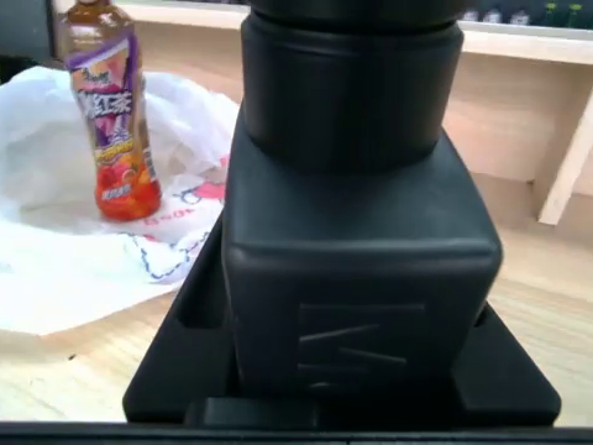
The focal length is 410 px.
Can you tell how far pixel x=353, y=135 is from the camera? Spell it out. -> Six centimetres.
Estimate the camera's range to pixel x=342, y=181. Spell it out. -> Six centimetres.
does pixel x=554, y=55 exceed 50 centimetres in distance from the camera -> No.
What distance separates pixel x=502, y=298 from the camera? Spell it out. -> Thirty-three centimetres.
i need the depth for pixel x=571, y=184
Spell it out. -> Forty-one centimetres.
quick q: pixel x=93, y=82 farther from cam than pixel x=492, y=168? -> No.
